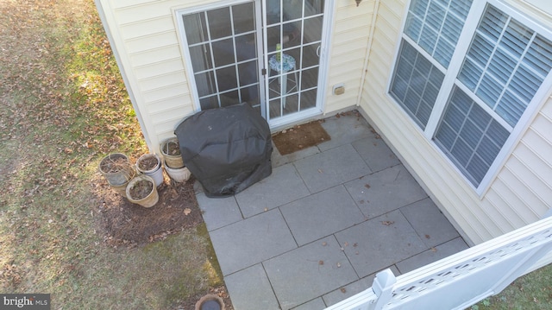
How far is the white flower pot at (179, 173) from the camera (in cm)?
542.6
